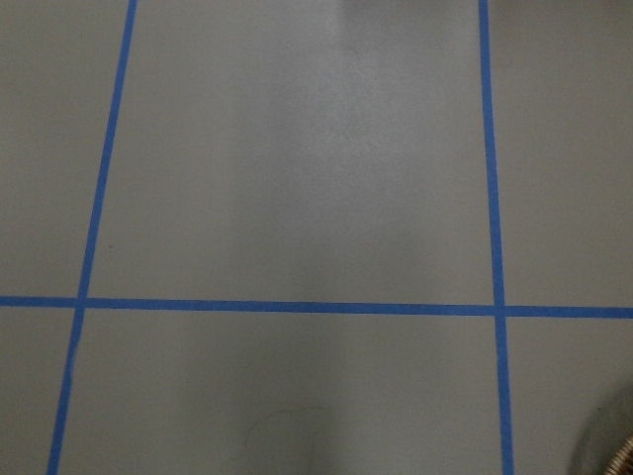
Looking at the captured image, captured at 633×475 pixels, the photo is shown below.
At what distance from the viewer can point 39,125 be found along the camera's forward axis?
496 millimetres

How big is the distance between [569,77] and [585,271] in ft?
0.675

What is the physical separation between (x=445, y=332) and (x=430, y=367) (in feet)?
0.113

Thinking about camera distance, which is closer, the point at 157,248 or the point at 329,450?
the point at 329,450

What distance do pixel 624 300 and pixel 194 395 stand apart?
1.332 ft

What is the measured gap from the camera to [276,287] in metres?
0.439

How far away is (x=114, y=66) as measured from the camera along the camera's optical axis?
50.9cm

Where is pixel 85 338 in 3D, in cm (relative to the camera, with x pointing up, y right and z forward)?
(-9.9, -22.1, 43.6)

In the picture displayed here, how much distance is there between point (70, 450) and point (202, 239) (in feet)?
0.733

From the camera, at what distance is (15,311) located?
0.446 m

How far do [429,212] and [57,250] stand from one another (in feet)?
1.228

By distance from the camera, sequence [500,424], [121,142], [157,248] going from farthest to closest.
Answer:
[121,142]
[157,248]
[500,424]

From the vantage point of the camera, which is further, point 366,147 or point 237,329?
point 366,147

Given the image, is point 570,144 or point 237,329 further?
point 570,144

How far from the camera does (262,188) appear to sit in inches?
18.30

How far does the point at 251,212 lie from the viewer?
45.9cm

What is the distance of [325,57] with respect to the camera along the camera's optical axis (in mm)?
498

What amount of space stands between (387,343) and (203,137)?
282 mm

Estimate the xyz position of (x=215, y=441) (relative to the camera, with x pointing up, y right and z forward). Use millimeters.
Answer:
(-184, -91, 408)

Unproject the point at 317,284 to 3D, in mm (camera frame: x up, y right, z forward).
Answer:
(-47, 1, 438)

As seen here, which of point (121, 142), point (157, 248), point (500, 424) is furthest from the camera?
point (121, 142)

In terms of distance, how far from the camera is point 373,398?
16.17 inches

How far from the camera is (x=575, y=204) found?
44.4 cm
